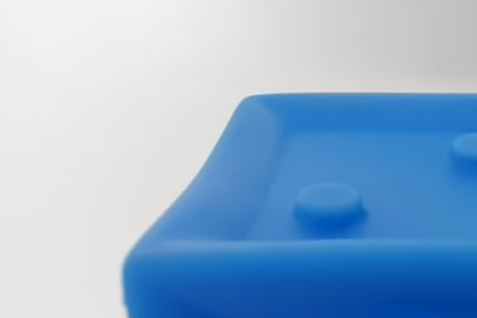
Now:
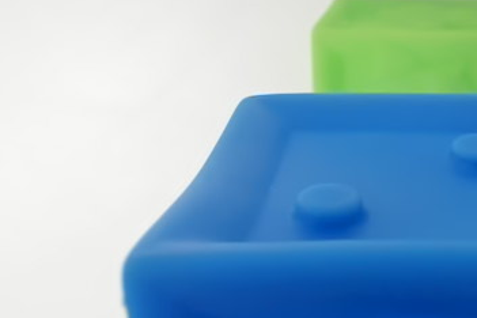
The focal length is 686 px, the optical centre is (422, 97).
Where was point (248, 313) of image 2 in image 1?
on the gripper
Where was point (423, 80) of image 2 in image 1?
out of view
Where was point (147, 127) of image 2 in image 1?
out of view
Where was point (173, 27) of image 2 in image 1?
out of view
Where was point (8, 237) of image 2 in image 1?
out of view
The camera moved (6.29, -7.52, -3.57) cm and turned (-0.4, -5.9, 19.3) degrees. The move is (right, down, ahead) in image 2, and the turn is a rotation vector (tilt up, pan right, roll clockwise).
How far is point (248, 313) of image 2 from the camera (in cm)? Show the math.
Same point in image 1: it moves with the camera, so can't triangulate
Depth: about 7.0 cm
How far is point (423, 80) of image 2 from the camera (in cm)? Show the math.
Same point in image 1: out of view, so can't triangulate
Depth: about 17.8 cm
